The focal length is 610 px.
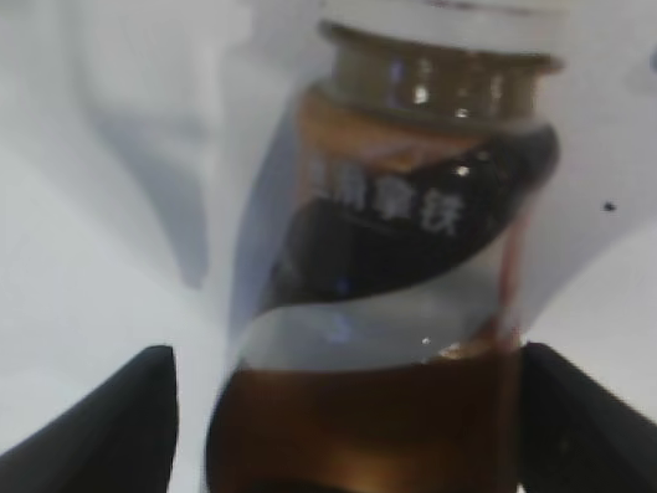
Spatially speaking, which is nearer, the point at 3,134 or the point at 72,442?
the point at 72,442

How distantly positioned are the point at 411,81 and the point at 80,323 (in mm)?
103

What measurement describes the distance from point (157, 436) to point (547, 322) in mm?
83

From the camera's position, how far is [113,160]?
0.130m

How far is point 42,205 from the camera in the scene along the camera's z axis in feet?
0.454

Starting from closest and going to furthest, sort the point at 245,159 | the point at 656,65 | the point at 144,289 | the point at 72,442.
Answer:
the point at 72,442 → the point at 656,65 → the point at 245,159 → the point at 144,289

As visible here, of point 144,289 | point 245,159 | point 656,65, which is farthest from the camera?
point 144,289

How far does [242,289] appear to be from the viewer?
0.142 metres

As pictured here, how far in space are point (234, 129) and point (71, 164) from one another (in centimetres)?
3.8

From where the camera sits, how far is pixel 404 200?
9.8cm

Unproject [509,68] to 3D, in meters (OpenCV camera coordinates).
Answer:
(0.031, -0.030, 0.104)

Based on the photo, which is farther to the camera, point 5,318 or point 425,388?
point 5,318

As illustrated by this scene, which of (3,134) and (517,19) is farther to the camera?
(3,134)

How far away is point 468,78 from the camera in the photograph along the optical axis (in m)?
0.103

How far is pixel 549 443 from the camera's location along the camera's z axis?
0.102 metres

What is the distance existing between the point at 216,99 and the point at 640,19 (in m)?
0.077

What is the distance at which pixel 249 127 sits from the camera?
122mm

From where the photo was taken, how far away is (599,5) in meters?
0.101

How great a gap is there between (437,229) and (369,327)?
19mm

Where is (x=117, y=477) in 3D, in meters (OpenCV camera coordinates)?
(-0.031, 0.034, 0.093)

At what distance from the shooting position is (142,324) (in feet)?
0.496

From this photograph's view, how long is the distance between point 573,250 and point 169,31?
3.54 inches

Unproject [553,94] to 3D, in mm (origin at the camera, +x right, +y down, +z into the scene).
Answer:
(40, -27, 109)
